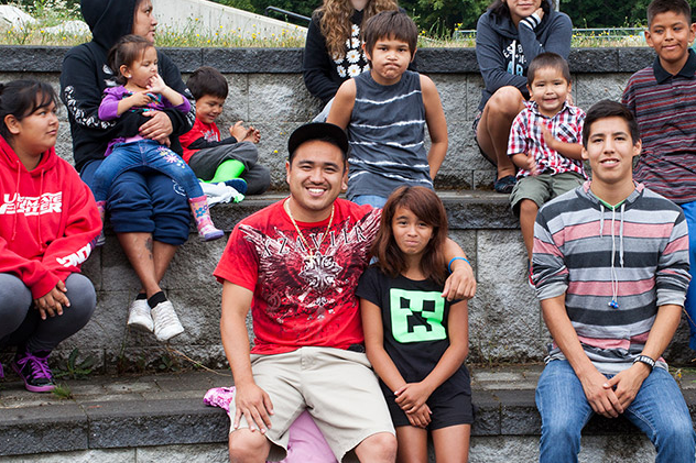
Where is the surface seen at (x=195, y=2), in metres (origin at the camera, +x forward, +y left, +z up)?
(21.61, 3.03, 4.58)

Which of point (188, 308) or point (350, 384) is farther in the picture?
point (188, 308)

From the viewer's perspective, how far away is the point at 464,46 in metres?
7.92

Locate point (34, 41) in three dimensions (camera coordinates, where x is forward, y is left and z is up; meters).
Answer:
(8.21, 2.35, 1.43)

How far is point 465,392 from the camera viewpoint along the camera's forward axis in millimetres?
3972

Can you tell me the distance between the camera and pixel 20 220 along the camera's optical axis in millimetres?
4514

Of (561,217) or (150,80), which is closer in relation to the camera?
(561,217)

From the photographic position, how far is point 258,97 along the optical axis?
693 centimetres

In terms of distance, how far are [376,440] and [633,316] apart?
1105 mm

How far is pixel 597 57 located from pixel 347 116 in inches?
93.8

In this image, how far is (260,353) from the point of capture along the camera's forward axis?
4.11 metres

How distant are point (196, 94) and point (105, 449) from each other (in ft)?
9.37

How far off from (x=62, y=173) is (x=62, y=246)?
340 mm

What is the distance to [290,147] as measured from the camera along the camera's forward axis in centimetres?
420

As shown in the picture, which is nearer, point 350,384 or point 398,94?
point 350,384

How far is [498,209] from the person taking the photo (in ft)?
16.8

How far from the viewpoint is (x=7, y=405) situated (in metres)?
4.32

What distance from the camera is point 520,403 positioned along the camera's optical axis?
4086mm

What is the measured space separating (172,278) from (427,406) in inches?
65.9

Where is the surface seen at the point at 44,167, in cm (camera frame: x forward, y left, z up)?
(461, 129, 27)

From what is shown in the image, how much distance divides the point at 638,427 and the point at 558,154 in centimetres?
174
